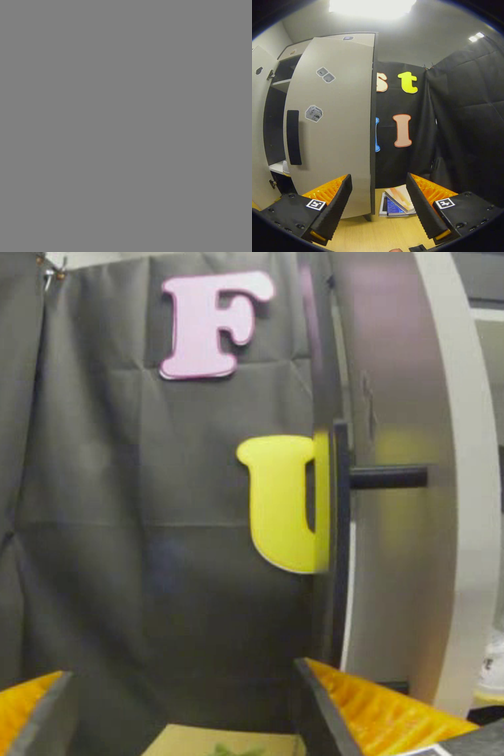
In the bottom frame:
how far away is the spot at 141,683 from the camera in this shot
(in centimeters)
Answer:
105.2 centimeters
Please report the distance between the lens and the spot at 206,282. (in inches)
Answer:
46.5 inches
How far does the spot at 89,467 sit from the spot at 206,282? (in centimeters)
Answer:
77.0 centimeters
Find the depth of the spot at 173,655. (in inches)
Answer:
41.6 inches
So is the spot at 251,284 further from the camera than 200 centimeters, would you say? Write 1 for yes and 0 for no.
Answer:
0
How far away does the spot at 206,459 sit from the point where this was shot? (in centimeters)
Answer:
111.0 centimeters
